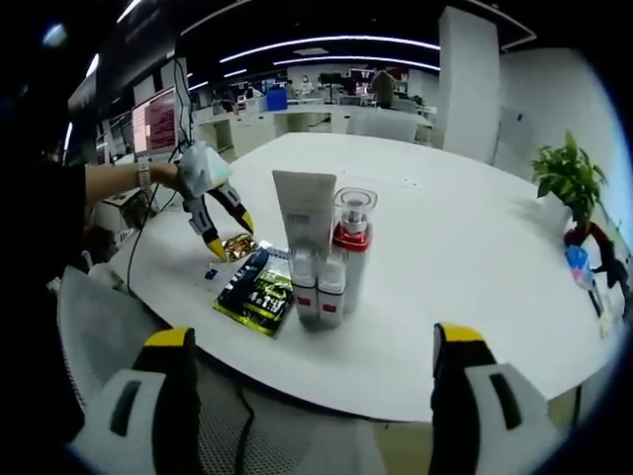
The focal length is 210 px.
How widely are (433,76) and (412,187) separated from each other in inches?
226.98

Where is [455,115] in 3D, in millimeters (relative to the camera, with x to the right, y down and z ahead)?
(1696, -1470, 1761)

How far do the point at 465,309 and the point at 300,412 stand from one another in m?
0.276

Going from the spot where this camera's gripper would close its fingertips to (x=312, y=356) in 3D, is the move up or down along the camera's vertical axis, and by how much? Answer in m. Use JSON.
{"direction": "down", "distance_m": 0.090}

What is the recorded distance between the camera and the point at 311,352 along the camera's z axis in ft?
0.749

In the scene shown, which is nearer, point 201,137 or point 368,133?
point 368,133

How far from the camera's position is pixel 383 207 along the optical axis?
1.544 ft

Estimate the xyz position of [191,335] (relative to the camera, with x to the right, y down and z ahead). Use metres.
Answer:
(-0.065, 0.052, 0.087)

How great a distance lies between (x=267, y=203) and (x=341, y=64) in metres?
5.936

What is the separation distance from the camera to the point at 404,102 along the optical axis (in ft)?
9.347

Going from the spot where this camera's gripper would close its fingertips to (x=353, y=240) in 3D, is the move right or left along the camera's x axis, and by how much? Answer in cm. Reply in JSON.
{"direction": "right", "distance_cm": 2.5}

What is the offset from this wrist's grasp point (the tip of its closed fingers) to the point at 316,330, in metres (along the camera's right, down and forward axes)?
(-0.008, 0.066, 0.125)

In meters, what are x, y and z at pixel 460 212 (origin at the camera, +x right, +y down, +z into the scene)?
(0.384, -0.066, 0.450)

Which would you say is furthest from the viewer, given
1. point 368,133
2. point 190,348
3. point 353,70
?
point 353,70

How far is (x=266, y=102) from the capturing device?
2488 millimetres

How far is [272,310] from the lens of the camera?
0.901ft

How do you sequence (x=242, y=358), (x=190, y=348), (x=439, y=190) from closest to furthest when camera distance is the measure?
(x=190, y=348) → (x=242, y=358) → (x=439, y=190)

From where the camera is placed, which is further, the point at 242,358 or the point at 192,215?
the point at 192,215

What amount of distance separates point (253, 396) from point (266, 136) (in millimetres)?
2912

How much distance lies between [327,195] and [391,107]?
372.6 cm

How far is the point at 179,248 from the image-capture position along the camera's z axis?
387 mm

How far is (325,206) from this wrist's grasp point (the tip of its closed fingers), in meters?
0.104

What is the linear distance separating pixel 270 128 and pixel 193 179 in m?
2.643

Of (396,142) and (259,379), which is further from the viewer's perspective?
(396,142)

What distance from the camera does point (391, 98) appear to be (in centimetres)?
278.4

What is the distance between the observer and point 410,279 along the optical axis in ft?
1.003

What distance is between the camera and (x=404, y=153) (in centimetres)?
80.1
